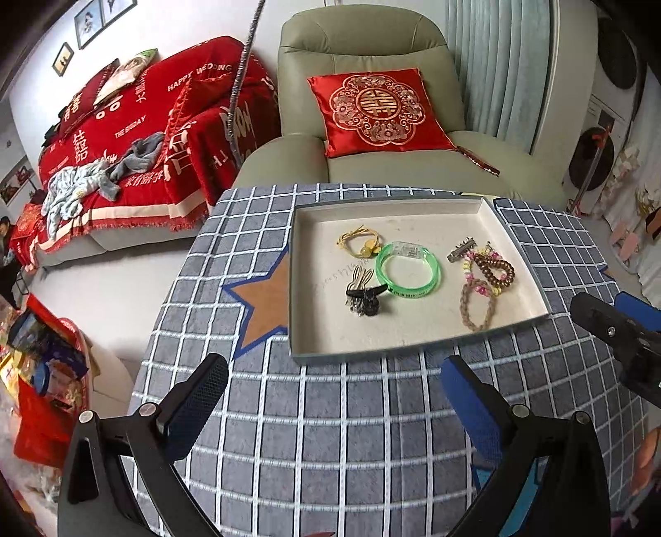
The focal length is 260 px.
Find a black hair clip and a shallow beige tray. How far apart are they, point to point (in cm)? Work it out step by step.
Black hair clip: at (363, 299), depth ≈ 25.5 cm
Shallow beige tray: at (326, 332), depth ≈ 25.7 cm
Offset in the image plane ≈ 5.1 cm
Depth offset = 25.7 − 25.5 = 0.2 cm
Distance = √(offset in the image plane² + depth offset²) = √(5.1² + 0.2²) = 5.1 cm
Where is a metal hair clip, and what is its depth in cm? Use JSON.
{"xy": [469, 243], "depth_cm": 30.7}
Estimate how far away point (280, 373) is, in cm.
23.7
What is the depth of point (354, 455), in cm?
18.6
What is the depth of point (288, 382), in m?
0.231
